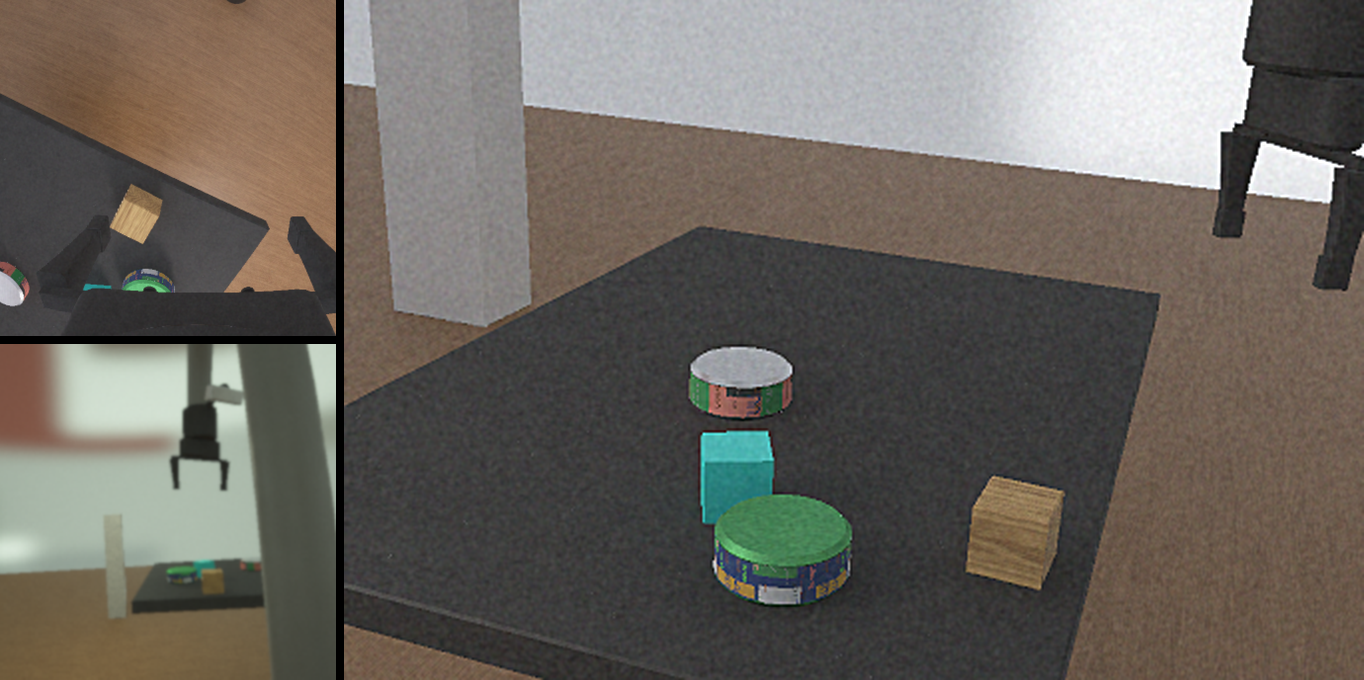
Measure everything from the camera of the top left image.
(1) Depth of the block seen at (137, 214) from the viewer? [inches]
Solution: Depth: 14.3 in.
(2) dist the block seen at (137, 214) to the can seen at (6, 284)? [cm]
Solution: ~29.9 cm
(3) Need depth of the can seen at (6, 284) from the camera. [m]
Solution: I'd estimate 0.445 m.
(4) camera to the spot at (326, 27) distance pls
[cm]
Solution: Depth: 83.5 cm.
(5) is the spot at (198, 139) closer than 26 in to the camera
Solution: No.
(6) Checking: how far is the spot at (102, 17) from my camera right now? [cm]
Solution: About 88.5 cm.
